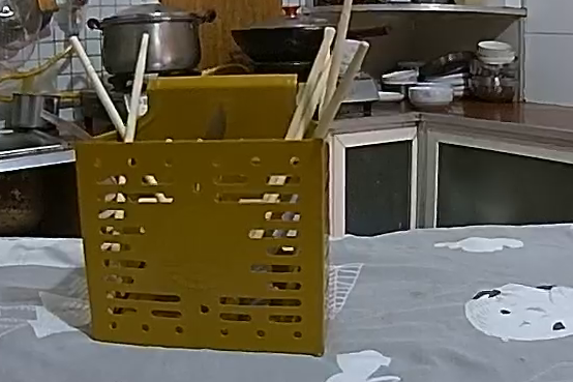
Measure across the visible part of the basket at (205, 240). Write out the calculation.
True size ≈ 15.4 cm
Edges: (80, 226), (326, 240)
Apparent size = sqrt((326 - 80)^2 + (240 - 226)^2) = 246 px
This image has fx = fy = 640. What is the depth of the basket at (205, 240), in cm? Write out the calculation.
Distance from the camera = focal length * true size / apparent size = 640 * 15.4 / 246 = 40.1 cm
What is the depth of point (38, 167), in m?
1.245
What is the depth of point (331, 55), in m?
0.433
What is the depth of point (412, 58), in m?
2.312
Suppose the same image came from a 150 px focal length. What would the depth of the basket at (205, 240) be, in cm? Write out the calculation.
Distance from the camera = focal length * true size / apparent size = 150 * 15.4 / 246 = 9.4 cm
